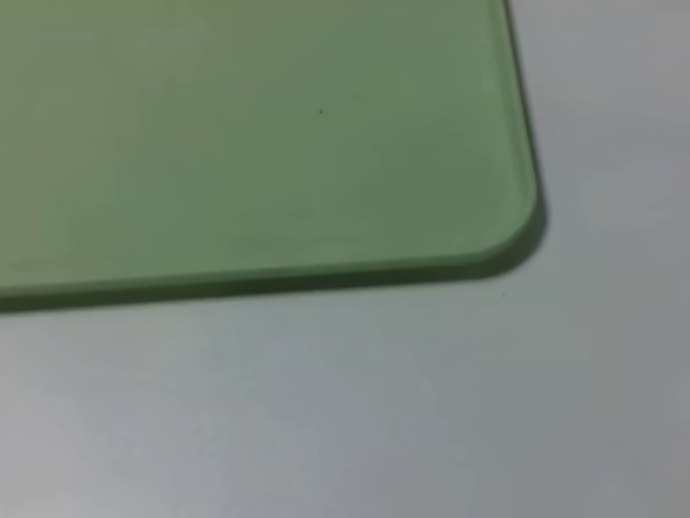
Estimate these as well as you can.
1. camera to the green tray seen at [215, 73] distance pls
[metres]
0.482 meters, roughly.
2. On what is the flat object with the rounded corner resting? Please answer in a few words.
A pale greyish-white surface
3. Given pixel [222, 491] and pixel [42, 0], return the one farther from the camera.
Pixel [42, 0] is further.
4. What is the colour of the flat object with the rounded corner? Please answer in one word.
Green
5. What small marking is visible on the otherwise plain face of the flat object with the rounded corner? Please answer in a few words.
A tiny dark speck
